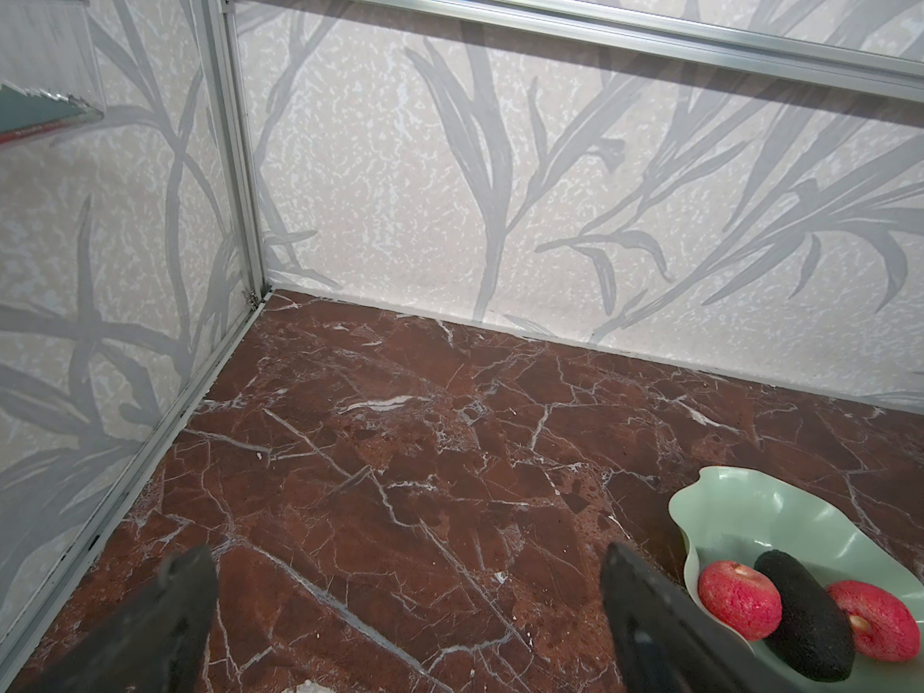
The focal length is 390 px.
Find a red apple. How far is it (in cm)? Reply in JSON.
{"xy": [739, 595], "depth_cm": 34.3}
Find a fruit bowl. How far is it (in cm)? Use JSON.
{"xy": [739, 513], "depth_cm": 42.5}
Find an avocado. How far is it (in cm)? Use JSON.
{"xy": [812, 639], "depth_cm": 32.8}
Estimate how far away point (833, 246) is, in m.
0.535
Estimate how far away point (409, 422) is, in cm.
49.5
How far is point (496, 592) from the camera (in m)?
0.369
